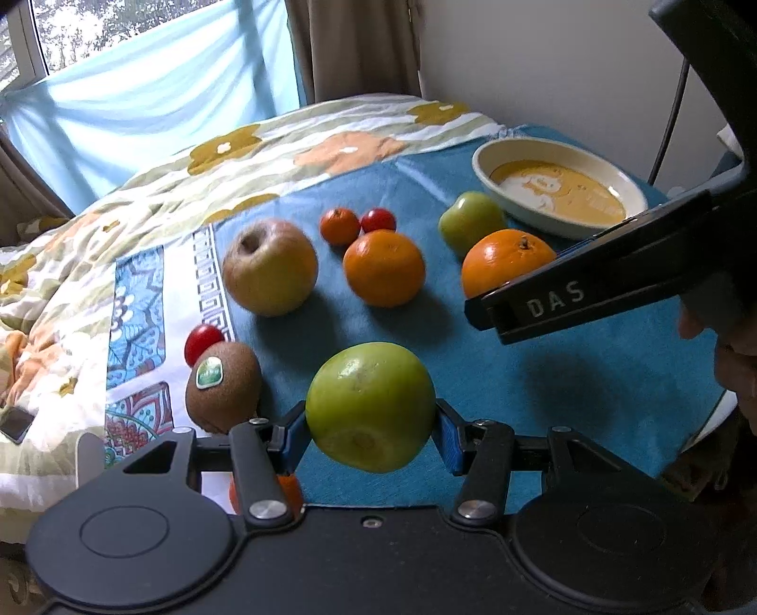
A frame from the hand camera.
Query: Cutting the print down the middle and keeping only the left piece, would you still have most of the kiwi?
Result: yes
Query: Would it be a mistake to say the kiwi is farther from the camera than the green fruit at column 372, row 400?
Result: no
Query: If the image were rotated 90 degrees clockwise, would the kiwi be below or above the orange at column 384, row 270?
Result: above
Query: Suppose you stand behind the camera facing the same way. Which shoulder, right or left, is the bowl at column 553, row 186 farther from?
Result: left
Query: From the viewpoint of someone looking back toward the camera, is the bowl at column 553, row 186 on their left or right?
Result: left
Query: Rejecting the object shown higher in the frame, which of the green fruit at column 372, row 400 or the orange at column 384, row 270 would be chosen?
Result: the green fruit
